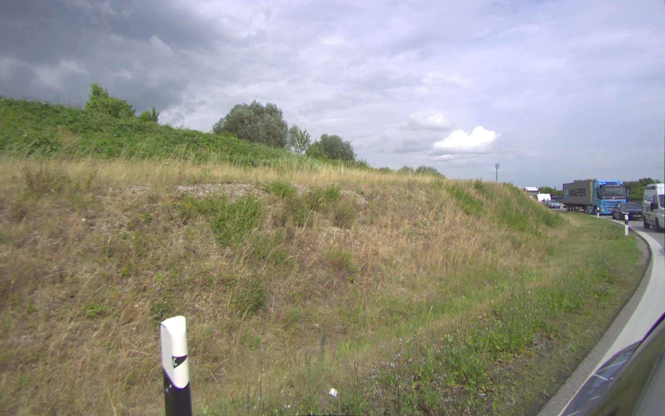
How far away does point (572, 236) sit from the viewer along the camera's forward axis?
54.7 ft

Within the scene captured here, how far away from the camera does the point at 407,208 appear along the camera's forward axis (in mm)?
11026

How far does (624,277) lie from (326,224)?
6.32m

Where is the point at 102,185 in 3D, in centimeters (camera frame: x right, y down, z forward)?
(-417, -33, 635)

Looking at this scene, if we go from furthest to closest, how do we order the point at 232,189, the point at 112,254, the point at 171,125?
1. the point at 171,125
2. the point at 232,189
3. the point at 112,254

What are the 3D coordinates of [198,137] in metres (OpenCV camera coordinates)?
(-8.26, -4.10, 22.02)

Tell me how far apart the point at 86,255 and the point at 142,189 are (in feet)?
5.91

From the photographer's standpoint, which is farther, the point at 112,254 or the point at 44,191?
the point at 44,191

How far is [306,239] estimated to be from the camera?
722 centimetres

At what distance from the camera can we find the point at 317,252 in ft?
22.8

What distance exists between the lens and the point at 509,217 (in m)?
14.9

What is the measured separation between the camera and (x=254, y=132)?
213 ft

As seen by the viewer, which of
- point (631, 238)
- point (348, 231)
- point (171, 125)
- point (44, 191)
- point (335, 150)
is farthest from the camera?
point (335, 150)

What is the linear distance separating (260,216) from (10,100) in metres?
17.6

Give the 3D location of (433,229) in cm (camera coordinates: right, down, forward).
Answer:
(323, 75, 1050)

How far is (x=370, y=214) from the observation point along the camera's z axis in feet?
30.6

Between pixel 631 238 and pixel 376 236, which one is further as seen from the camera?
pixel 631 238

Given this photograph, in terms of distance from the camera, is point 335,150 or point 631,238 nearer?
point 631,238

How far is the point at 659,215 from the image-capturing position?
19.1 m

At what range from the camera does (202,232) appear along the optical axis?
19.7 feet

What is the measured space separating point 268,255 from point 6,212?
12.5 feet

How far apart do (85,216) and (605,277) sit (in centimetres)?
986

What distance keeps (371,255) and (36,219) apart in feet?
19.4
